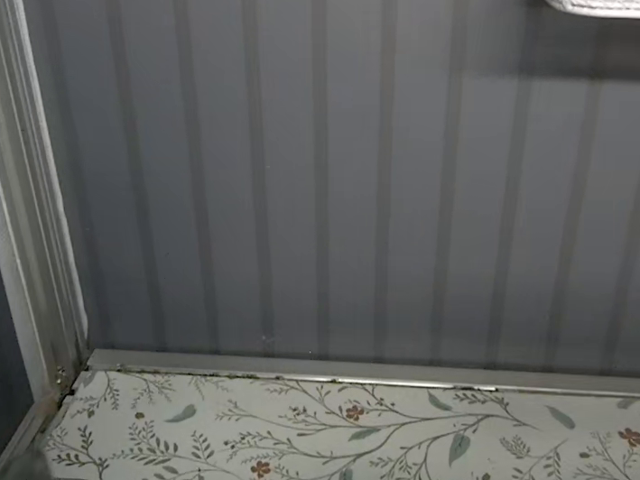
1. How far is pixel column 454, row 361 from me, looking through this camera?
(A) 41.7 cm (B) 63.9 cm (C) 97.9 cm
B
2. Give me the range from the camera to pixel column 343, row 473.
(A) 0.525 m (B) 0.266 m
A
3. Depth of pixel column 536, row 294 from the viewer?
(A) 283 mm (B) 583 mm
B
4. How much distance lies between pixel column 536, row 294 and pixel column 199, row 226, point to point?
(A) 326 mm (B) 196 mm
A
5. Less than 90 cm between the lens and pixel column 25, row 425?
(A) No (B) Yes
B
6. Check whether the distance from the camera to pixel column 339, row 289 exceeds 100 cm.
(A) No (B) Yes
A
